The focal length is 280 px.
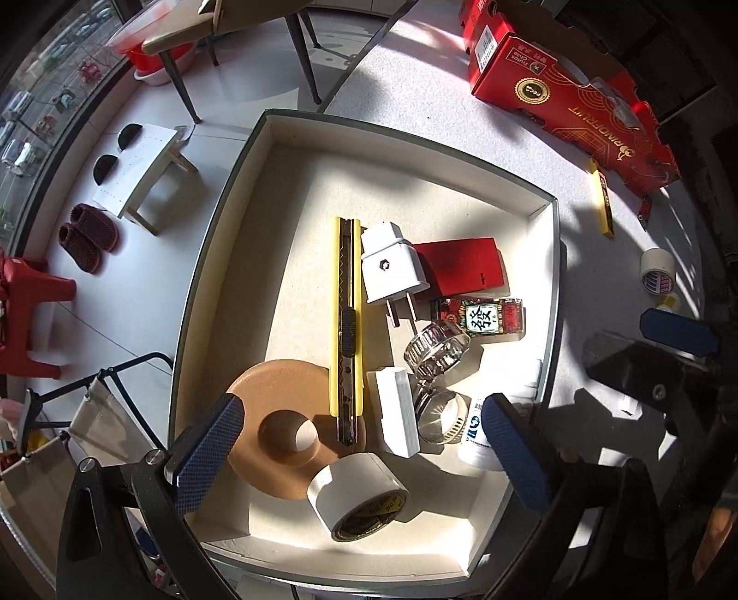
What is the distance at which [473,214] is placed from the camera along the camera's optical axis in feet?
0.588

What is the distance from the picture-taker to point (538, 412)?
5.53 inches

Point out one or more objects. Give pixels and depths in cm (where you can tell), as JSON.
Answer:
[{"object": "red fruit carton", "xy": [572, 106]}, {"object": "yellow utility knife", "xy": [348, 323], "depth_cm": 14.5}, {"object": "shallow white box", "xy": [276, 138], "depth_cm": 15.9}, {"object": "low white stool", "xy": [147, 170], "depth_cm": 49.7}]

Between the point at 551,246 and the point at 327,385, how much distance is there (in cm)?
16.9

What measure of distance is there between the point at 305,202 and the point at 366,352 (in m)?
0.100

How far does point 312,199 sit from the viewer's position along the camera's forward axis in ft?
0.548

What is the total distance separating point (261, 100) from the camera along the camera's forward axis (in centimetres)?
73.4

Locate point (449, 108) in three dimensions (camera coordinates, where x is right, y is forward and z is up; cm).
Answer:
(7.7, 19.3, 18.2)

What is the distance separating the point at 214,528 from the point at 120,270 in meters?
0.880

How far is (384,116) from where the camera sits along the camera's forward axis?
18.5cm

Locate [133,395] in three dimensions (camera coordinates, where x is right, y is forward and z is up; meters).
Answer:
(-0.690, 0.625, -0.245)

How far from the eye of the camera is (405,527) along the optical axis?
159mm

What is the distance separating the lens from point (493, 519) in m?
0.138

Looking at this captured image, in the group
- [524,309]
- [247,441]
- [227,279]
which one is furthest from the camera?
[524,309]

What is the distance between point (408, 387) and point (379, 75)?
259 mm

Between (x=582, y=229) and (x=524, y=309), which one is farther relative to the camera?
(x=582, y=229)

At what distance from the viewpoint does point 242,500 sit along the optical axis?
0.487ft

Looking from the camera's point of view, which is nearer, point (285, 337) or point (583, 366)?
point (285, 337)
